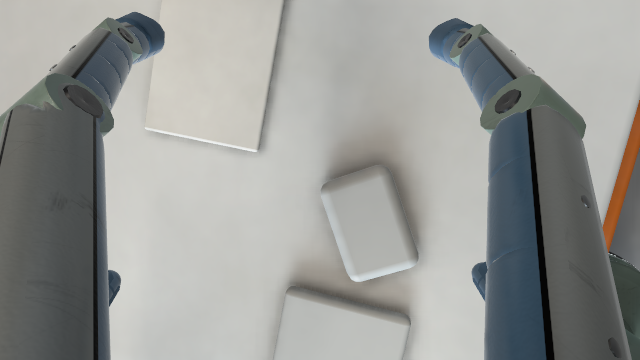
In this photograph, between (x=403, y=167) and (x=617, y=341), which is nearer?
(x=617, y=341)

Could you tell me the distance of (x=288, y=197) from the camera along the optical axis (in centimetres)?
45.9

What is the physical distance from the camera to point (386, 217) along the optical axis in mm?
412

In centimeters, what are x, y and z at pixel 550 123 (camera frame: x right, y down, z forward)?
(3.9, -1.0, 6.1)

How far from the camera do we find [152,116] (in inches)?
18.39

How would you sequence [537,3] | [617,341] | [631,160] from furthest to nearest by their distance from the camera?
[631,160]
[537,3]
[617,341]

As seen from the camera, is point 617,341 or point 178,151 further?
point 178,151

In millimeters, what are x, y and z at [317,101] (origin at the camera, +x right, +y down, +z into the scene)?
(-3, -98, 443)

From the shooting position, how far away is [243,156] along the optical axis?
463 millimetres

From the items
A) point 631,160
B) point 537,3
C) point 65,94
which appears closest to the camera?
point 65,94

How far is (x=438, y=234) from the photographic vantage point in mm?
434

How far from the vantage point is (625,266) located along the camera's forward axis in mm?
880

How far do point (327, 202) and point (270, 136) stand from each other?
4.50 inches

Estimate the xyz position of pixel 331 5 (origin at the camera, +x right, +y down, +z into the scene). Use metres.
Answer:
(0.014, -0.211, 0.430)

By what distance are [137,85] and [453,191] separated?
0.432 meters

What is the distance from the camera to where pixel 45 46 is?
0.493 metres

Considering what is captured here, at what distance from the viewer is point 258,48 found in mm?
438

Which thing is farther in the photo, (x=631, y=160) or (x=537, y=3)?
(x=631, y=160)

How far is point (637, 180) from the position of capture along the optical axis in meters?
1.093

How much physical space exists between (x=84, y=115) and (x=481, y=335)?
0.487 metres

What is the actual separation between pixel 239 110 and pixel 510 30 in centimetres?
33.1

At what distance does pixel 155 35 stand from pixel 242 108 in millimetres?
325

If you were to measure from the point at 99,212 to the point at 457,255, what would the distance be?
43.7 cm
